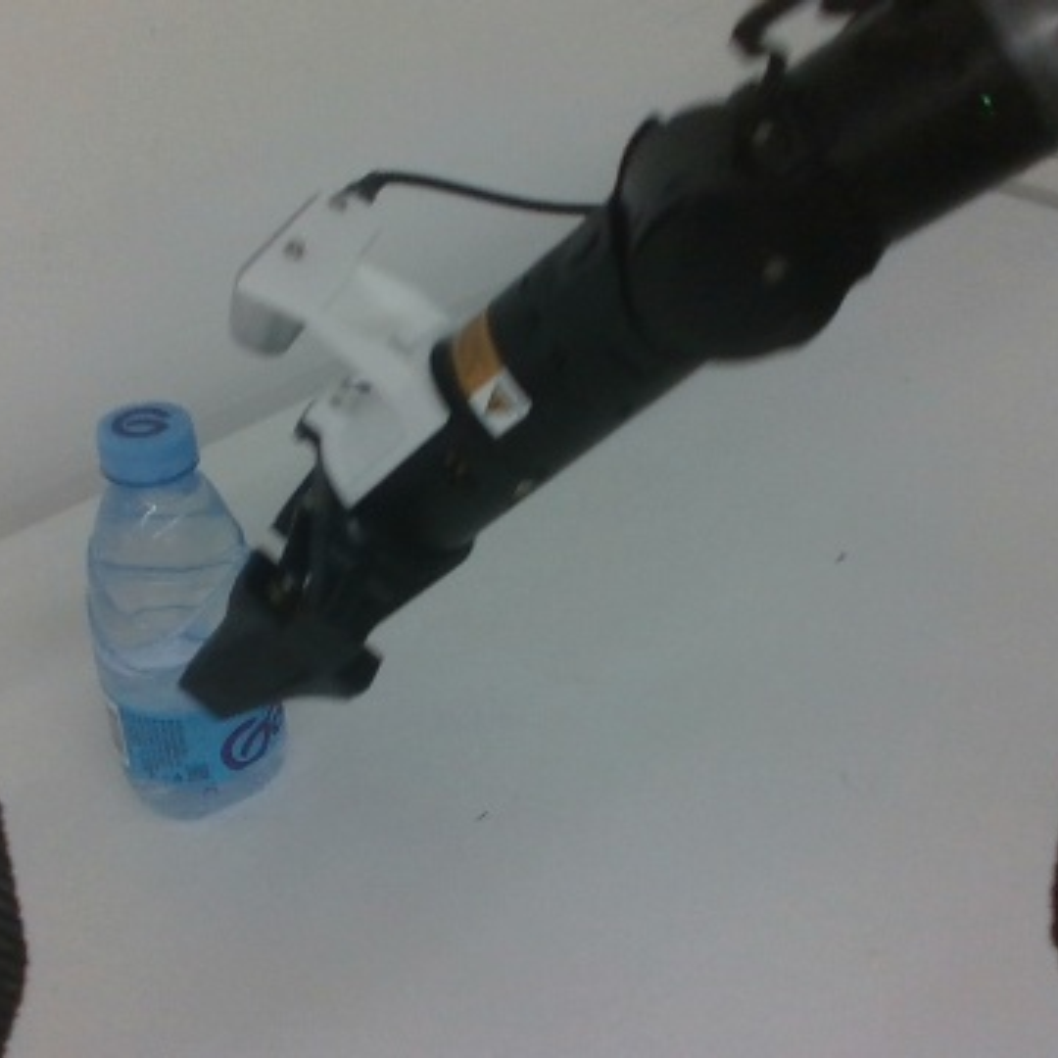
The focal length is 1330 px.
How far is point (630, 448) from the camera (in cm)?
71.8
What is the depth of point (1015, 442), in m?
0.71
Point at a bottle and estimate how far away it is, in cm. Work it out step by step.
Pixel: (166, 539)
Opposite edges: (91, 628), (223, 598)
Size in the image = sqrt((223 - 91)^2 + (628 - 598)^2) = 135 px
Real size: about 4.7 cm
Depth = focal length * real size / size in the image = 1330 * 4.7 / 135 = 46.3 cm
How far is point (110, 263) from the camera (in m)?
0.68
